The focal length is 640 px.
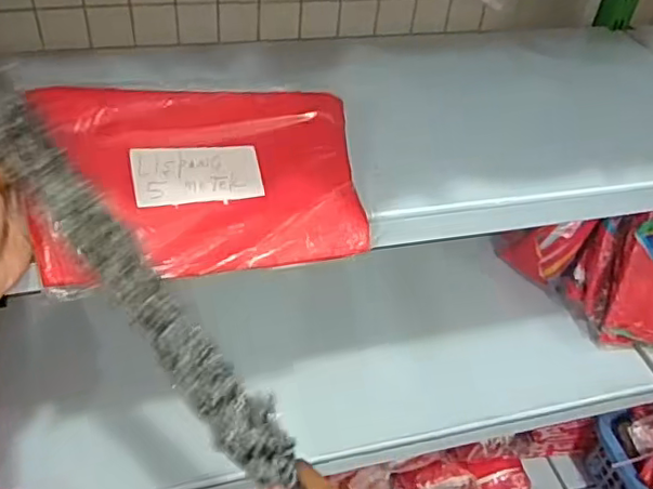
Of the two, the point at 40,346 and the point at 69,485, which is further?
the point at 40,346

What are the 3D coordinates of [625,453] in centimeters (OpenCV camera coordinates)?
(47.8, 33.5, 101.2)

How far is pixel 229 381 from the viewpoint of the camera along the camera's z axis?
1.444 feet

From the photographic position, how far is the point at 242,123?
53.6cm

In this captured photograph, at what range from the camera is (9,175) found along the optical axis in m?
0.429

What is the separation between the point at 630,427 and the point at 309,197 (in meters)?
0.800

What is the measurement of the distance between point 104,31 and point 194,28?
0.335ft

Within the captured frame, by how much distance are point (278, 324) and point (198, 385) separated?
47.0 cm

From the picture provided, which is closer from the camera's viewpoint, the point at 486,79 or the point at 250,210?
the point at 250,210

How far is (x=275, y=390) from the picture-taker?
902 millimetres

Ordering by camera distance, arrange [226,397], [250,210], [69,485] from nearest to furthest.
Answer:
[226,397]
[250,210]
[69,485]

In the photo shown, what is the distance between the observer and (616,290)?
88.0 centimetres

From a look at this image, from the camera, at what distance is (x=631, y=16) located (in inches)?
35.37

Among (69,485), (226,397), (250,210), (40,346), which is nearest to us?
(226,397)

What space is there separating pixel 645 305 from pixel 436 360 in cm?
29.5

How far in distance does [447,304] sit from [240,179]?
51.7cm

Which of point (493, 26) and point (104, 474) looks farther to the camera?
point (493, 26)

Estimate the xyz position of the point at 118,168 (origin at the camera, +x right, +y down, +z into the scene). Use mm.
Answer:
(-155, -57, 482)

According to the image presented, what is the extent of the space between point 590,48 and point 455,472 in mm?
653

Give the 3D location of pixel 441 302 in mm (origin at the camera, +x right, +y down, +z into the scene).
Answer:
(170, 86, 947)

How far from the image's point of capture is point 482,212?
0.555 metres

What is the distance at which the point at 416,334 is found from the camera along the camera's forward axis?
93.6 cm

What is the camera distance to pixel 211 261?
48.7 cm
